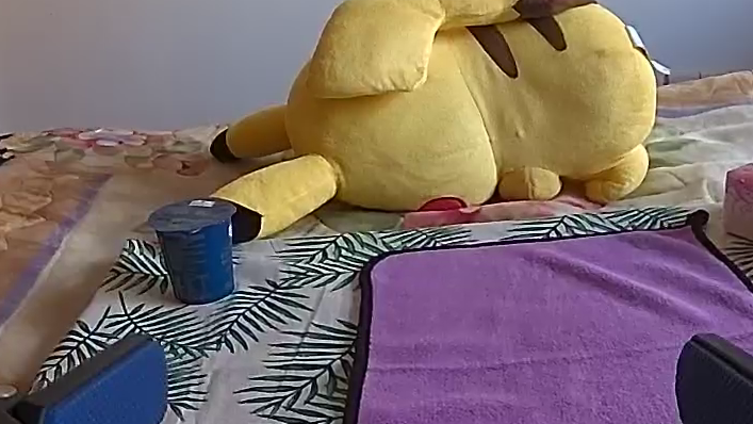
<question>In pixel coordinates with the origin at the top-left and y increasing downward, which has the smaller y value: the blue cup at pixel <192, 229> or the large yellow plush toy at pixel <428, 95>?</question>
<answer>the large yellow plush toy</answer>
<question>Pushing the purple towel at pixel <511, 388> rightward: does that bring it nearer the image centre?</question>
<answer>no</answer>
<question>If the image were mirrored left-to-right, which side would the blue cup at pixel <192, 229> be on relative to the large yellow plush toy at pixel <428, 95>, right or left?</question>
<answer>right</answer>
<question>A box must be placed so both the blue cup at pixel <192, 229> and the large yellow plush toy at pixel <428, 95> are to its left in the image. Which one should it sit just beside, the large yellow plush toy at pixel <428, 95> or the blue cup at pixel <192, 229>?</question>
<answer>the large yellow plush toy</answer>
<question>Would a gripper starting at the right edge of the image have more or less risk of hitting the purple towel at pixel <511, 388> than one at the left edge?</question>
<answer>more</answer>
